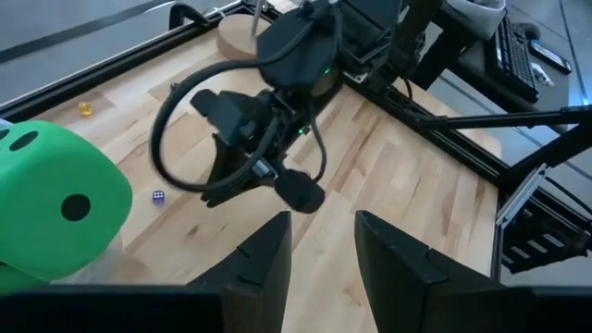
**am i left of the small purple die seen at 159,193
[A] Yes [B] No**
[B] No

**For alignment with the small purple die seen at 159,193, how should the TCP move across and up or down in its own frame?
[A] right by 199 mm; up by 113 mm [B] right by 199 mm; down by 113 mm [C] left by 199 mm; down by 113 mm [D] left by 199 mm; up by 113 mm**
[C] left by 199 mm; down by 113 mm

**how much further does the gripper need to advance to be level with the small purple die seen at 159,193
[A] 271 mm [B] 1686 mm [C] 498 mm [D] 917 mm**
[A] 271 mm

